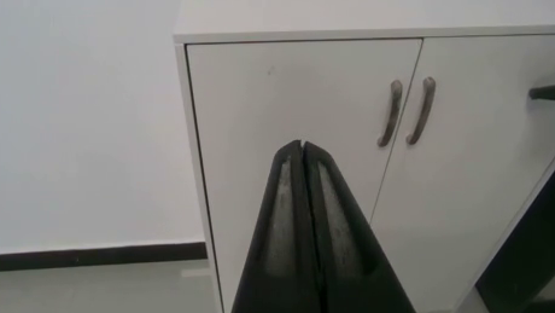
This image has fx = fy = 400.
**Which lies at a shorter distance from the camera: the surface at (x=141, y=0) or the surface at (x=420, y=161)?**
the surface at (x=420, y=161)

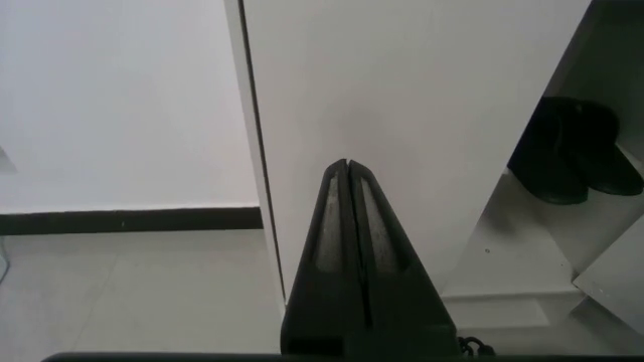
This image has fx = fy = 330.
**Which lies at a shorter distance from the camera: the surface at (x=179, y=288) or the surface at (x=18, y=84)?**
the surface at (x=18, y=84)

